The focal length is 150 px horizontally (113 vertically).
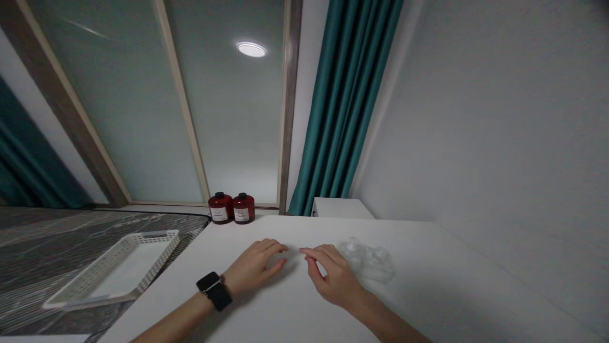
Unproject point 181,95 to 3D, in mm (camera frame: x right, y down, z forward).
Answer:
(-932, -785, 1137)

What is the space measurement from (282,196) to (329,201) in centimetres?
56.3

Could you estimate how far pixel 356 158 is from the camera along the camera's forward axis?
1189 mm

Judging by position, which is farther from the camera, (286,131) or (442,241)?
(286,131)

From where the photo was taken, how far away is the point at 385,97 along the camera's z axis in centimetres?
108.3

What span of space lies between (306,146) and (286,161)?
293mm

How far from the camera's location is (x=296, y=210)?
153.4cm

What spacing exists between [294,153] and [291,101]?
1.664 feet

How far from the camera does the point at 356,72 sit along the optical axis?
888 millimetres

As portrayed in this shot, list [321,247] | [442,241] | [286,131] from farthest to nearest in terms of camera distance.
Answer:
[286,131], [442,241], [321,247]

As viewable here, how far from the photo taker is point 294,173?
4.375ft

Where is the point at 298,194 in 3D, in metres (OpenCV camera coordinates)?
(-0.056, 0.266, 1.414)

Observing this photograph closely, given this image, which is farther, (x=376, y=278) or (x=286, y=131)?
(x=286, y=131)

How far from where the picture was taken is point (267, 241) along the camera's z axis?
364 millimetres

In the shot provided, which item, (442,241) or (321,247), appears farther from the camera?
(442,241)

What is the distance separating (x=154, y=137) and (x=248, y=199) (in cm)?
154.9

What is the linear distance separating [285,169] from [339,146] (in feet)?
1.821

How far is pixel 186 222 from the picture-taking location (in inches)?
31.25

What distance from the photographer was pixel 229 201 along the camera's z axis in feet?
1.699

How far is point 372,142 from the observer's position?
125.9 centimetres

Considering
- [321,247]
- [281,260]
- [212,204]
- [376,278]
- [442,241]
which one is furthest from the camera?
[442,241]

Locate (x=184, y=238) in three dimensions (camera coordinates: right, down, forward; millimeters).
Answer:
(-536, 389, 672)

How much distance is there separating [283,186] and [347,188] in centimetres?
61.7
